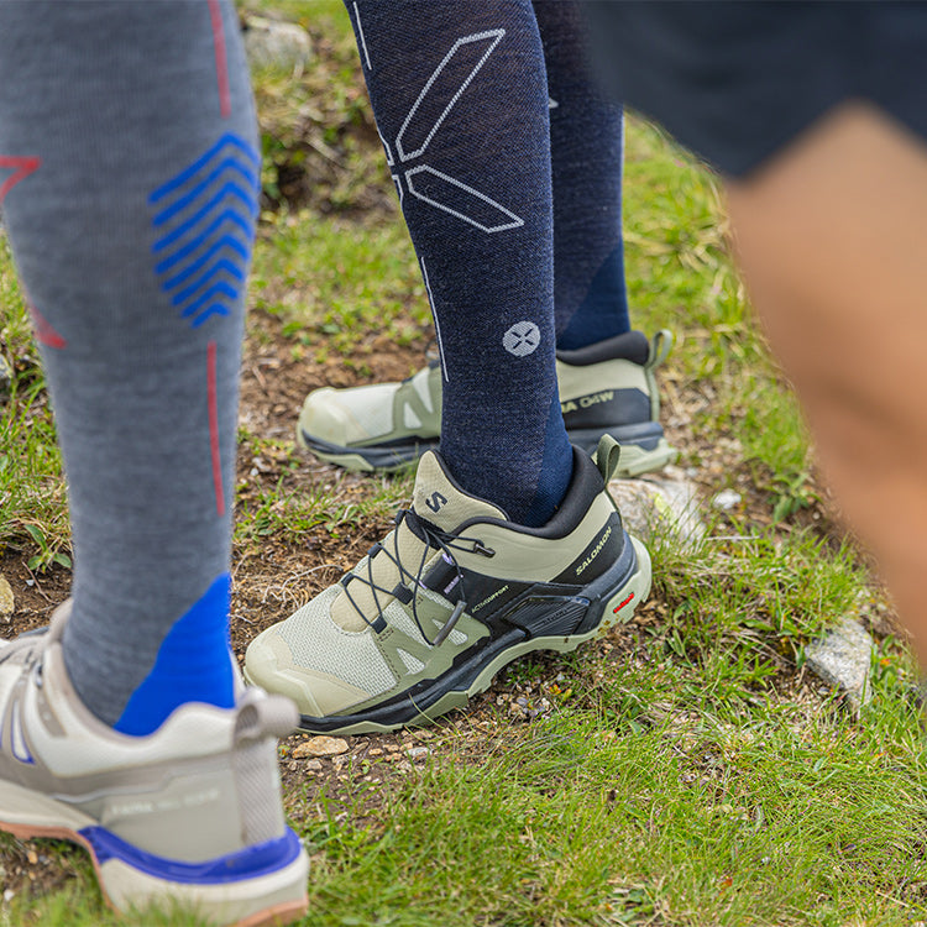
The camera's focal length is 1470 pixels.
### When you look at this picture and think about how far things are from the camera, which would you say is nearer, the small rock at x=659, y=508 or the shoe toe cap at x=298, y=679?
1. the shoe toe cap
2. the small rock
1

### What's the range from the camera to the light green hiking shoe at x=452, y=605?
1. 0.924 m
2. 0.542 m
1

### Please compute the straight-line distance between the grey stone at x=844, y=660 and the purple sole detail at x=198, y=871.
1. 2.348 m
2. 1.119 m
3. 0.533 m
3

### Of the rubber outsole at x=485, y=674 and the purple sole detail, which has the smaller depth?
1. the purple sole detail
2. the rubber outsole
1

